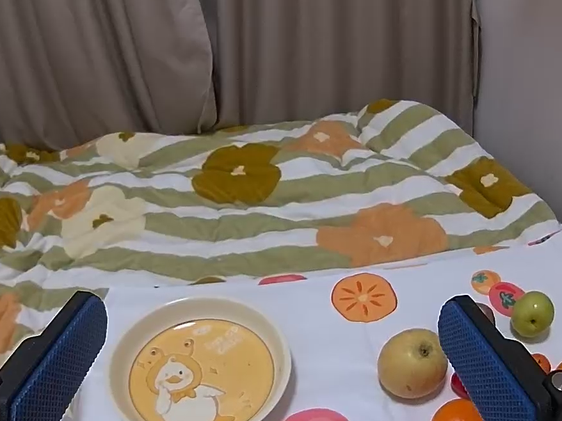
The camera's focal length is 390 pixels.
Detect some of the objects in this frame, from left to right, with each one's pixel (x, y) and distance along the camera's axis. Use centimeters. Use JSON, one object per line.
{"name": "orange fruit", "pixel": [361, 297], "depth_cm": 47.2}
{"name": "green apple", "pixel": [412, 363], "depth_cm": 32.1}
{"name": "orange fruit", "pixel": [482, 280], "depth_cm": 46.3}
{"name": "green apple", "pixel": [533, 313], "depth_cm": 35.4}

